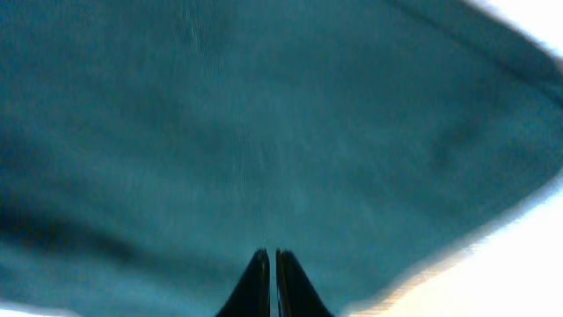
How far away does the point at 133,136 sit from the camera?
0.414 ft

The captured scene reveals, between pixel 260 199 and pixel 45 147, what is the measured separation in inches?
4.29

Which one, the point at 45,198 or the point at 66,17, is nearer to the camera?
the point at 66,17

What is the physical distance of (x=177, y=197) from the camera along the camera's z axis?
5.65 inches

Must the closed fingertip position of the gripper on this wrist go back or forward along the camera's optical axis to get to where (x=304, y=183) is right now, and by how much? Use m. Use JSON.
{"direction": "forward", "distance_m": 0.030}

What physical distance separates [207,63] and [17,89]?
88 millimetres

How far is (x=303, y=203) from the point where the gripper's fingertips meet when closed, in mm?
41

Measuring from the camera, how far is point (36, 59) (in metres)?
0.111

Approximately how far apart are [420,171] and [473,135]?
0.022 m

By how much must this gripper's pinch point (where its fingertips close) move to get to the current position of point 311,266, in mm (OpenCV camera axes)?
(18, 24, 58)

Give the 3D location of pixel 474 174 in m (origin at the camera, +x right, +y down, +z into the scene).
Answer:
(0.075, 0.007, 0.108)

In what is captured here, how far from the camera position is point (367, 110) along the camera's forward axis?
0.335 feet

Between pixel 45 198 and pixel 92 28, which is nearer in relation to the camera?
pixel 92 28

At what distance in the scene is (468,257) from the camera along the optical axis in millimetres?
128

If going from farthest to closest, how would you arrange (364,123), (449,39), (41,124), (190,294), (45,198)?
1. (190,294)
2. (45,198)
3. (41,124)
4. (364,123)
5. (449,39)

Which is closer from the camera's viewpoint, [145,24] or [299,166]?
[145,24]

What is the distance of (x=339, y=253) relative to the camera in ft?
0.472

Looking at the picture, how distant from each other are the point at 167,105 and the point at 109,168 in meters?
0.053

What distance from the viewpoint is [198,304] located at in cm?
19.5

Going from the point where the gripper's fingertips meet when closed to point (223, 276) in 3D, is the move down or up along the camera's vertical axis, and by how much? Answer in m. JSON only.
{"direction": "down", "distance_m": 0.038}

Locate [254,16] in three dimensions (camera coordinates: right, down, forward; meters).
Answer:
(-0.008, -0.044, 0.089)

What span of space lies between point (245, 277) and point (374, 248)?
3.47 inches

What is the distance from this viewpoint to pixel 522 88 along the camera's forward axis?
0.088 meters

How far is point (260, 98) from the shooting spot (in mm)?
106

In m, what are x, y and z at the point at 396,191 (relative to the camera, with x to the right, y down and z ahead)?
(0.049, 0.014, 0.120)

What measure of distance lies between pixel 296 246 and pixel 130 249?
0.345ft

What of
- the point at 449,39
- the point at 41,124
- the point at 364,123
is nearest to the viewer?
the point at 449,39
